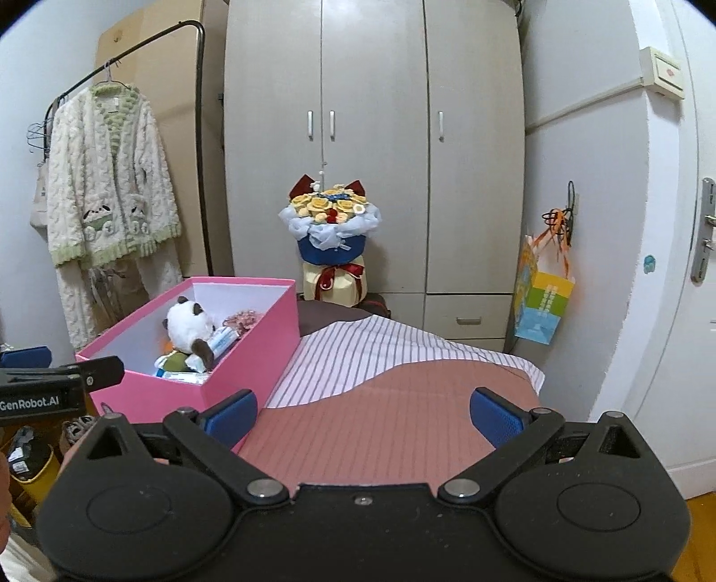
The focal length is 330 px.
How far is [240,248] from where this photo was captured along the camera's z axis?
3.655ft

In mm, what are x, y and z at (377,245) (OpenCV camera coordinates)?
(52, -234, 1104)

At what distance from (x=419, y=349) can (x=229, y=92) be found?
104.9 centimetres

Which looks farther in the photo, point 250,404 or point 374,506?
point 250,404

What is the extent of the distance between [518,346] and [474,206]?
0.550 metres

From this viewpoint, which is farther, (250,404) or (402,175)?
(402,175)

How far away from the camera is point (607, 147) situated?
507mm

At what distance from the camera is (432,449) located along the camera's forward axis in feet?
1.089

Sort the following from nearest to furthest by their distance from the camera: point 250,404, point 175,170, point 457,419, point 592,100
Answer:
point 250,404 < point 457,419 < point 592,100 < point 175,170

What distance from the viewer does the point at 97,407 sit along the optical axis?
30.2cm

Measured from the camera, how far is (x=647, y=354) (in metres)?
0.504

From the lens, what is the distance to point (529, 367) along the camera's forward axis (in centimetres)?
50.6

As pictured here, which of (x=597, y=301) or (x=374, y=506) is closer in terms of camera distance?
(x=374, y=506)

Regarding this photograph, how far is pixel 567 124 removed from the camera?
67.9cm

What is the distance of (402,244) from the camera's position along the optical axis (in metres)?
1.100

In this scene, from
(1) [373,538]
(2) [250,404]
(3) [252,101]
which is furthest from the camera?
(3) [252,101]

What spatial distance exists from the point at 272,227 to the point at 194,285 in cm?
60.9

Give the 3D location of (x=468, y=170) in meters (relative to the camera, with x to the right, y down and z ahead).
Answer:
(0.351, -0.476, 0.986)

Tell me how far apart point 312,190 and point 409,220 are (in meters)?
0.347

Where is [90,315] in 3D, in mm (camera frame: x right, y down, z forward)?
(-920, 0, 852)

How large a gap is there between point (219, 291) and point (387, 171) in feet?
2.342

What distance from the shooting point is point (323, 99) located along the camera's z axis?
906 millimetres

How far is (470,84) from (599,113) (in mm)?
502
